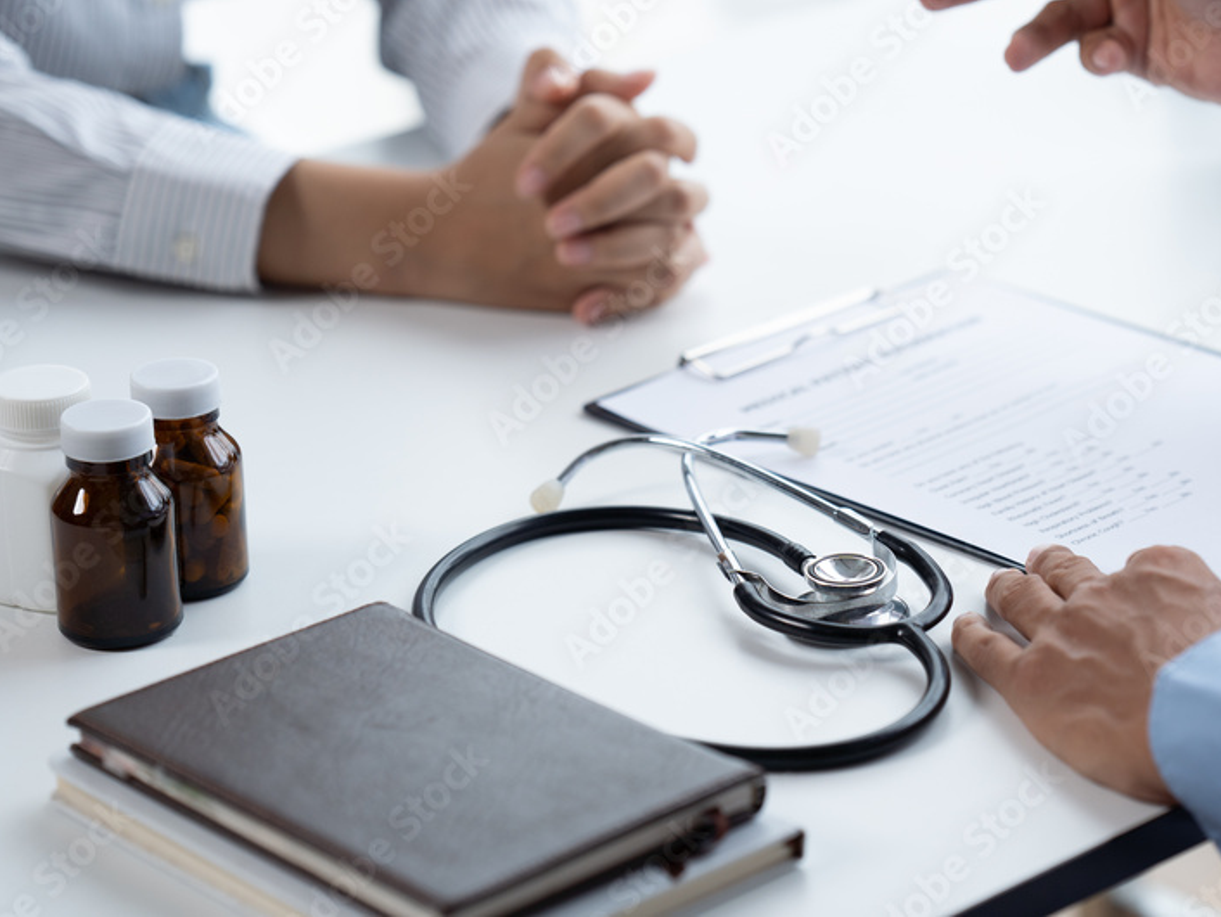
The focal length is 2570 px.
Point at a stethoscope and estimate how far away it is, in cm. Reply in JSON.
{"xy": [808, 615], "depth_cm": 75.1}
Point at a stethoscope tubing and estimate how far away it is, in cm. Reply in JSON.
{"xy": [756, 609], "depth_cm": 75.7}
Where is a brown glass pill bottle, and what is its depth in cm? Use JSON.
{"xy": [113, 530], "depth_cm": 73.3}
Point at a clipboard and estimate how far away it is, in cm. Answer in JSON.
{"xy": [889, 303], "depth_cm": 98.3}
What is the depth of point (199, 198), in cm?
101.8
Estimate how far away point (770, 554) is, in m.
0.795
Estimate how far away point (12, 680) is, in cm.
73.8
